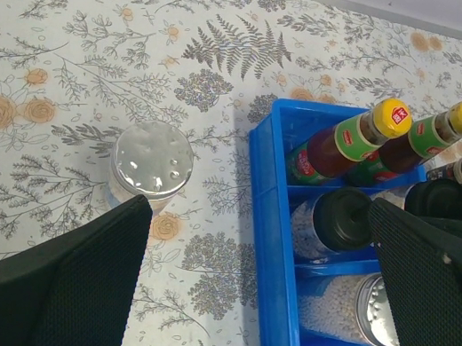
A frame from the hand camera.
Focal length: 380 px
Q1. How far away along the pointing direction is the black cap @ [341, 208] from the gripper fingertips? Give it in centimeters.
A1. About 11.1 cm.

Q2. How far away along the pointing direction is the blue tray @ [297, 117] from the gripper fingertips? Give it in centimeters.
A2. About 23.1 cm.

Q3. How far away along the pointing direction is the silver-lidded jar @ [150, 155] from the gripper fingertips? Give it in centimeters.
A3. About 9.2 cm.

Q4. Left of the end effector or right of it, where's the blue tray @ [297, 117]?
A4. Right.

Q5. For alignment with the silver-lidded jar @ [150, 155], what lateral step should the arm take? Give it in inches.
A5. Left: 3.2 in.

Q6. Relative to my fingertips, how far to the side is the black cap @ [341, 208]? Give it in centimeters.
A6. Right: 7.2 cm.

